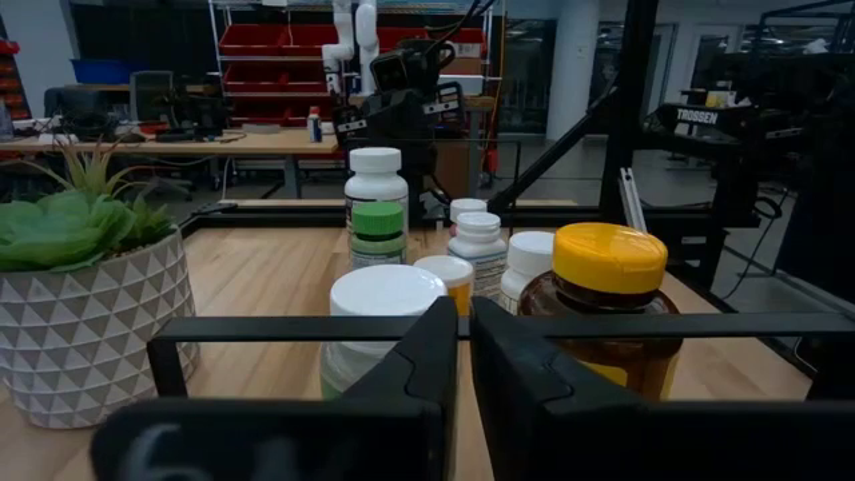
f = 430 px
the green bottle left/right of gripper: Left.
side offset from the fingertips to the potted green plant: Left: 24 cm.
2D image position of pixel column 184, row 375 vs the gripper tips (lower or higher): Lower.
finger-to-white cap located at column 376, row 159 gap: 33 cm.
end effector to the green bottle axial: 24 cm.
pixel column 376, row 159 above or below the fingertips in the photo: Above.
